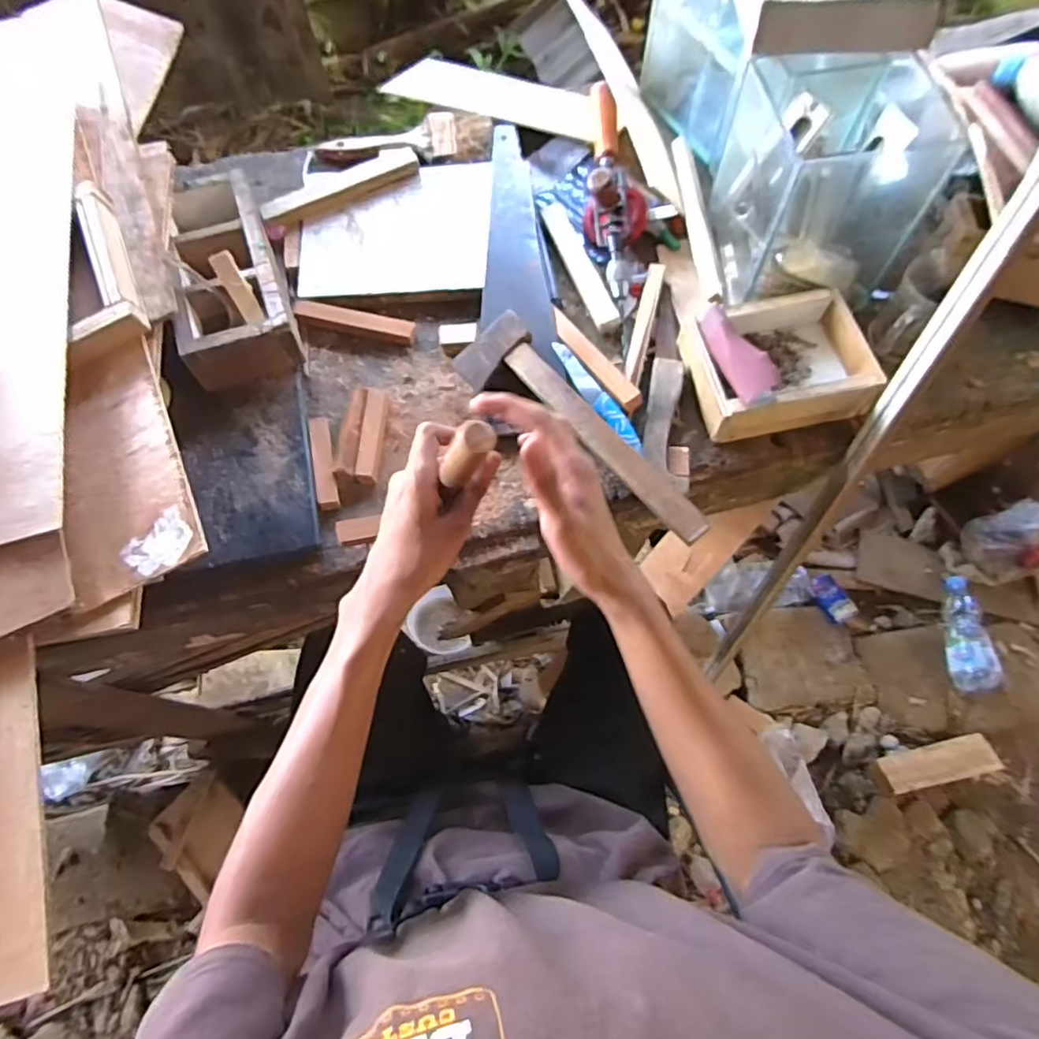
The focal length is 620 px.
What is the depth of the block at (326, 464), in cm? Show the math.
Opposite edges: (317, 417), (330, 512)
Physical span across the view ~ 9.7 cm
Span in the image = sqrt((330 - 317)**2 + (512 - 417)**2) = 96 px
Depth = focal length * physical span / span in the image = 620 * 9.7 / 96 = 62.6 cm
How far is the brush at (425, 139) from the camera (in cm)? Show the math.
Opposite edges: (313, 148), (489, 144)
Physical span across the view ~ 22.6 cm
Span in the image = sqrt((489 - 313)**2 + (148 - 144)**2) = 176 px
Depth = focal length * physical span / span in the image = 620 * 22.6 / 176 = 79.6 cm
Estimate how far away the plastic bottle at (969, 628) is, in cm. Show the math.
Opposite edges: (945, 577), (988, 692)
Physical span across the view ~ 24.3 cm
Span in the image = sqrt((988 - 945)**2 + (692 - 577)**2) = 123 px
Depth = focal length * physical span / span in the image = 620 * 24.3 / 123 = 122.5 cm
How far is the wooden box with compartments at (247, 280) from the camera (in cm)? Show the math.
Opposite edges: (198, 183), (250, 385)
Physical span across the view ~ 22.6 cm
Span in the image = sqrt((250 - 198)**2 + (385 - 183)**2) = 209 px
Depth = focal length * physical span / span in the image = 620 * 22.6 / 209 = 67.0 cm
